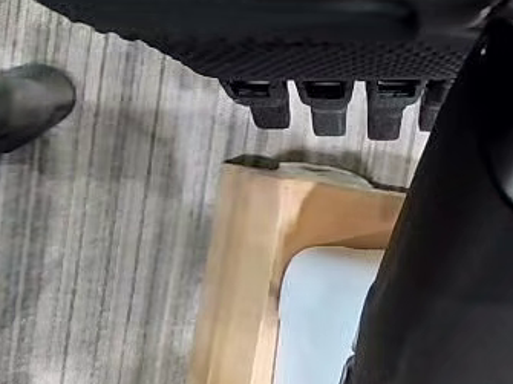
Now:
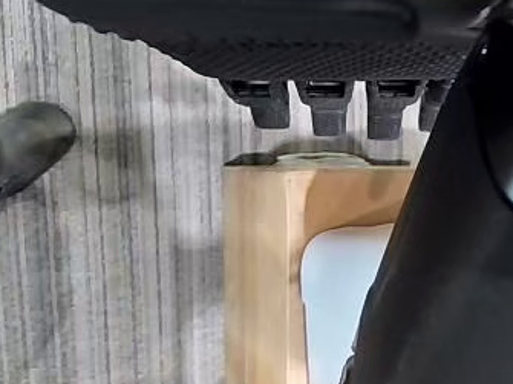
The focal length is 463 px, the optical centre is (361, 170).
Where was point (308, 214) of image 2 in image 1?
[300, 226]
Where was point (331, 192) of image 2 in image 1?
[328, 207]
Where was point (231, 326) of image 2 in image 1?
[202, 329]
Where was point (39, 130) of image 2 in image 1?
[39, 93]
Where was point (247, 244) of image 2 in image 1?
[232, 245]
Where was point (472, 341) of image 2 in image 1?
on the gripper
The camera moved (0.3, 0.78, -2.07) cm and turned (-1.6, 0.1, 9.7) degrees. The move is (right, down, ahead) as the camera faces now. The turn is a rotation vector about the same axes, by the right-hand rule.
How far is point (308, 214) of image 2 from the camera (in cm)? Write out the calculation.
Same point in image 1: (300, 226)
Lens distortion: small
Corrected for the turn = (300, 226) rotated by (1.6, -0.1, -9.7) degrees = (309, 222)
Disparity in y = 222 - 214 = 8 px, too small to triangulate
Estimated depth ≈ 50.4 cm
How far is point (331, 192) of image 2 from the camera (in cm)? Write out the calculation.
Same point in image 1: (328, 207)
Lens distortion: small
Corrected for the turn = (328, 207) rotated by (1.6, -0.1, -9.7) degrees = (333, 199)
Disparity in y = 199 - 192 = 7 px, too small to triangulate
Estimated depth ≈ 51.3 cm
